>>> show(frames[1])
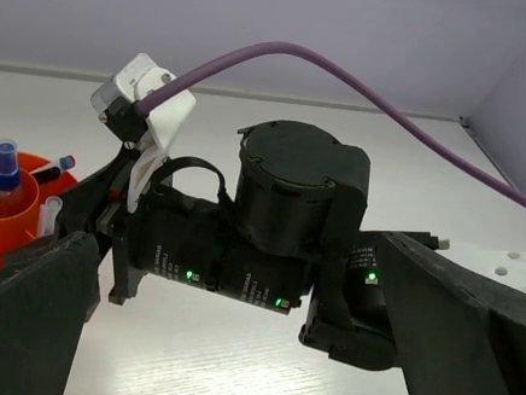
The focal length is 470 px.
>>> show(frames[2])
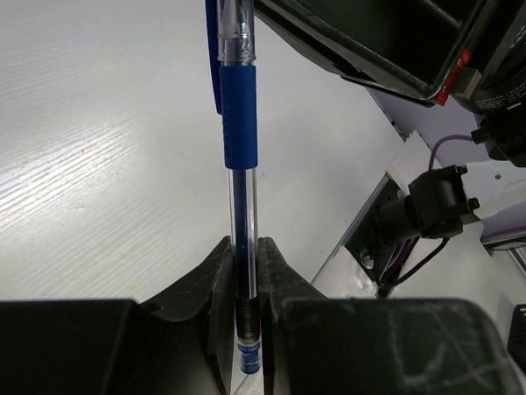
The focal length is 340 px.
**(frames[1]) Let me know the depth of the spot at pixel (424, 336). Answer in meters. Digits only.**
0.114

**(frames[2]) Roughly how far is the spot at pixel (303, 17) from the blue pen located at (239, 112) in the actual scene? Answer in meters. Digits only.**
0.031

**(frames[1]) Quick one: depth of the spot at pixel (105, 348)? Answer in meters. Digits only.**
0.441

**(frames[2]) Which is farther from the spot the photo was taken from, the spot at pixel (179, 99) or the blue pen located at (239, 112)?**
spot at pixel (179, 99)

